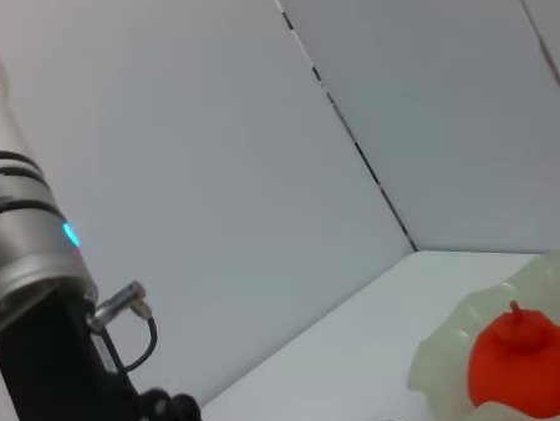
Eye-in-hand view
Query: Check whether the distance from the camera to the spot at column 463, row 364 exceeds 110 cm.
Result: no
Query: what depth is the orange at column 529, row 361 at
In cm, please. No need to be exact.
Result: ~49 cm
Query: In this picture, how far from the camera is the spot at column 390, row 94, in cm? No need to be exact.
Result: ~86 cm
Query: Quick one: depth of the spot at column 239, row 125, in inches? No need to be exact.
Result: ~37 in
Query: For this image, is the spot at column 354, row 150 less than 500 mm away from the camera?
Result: no
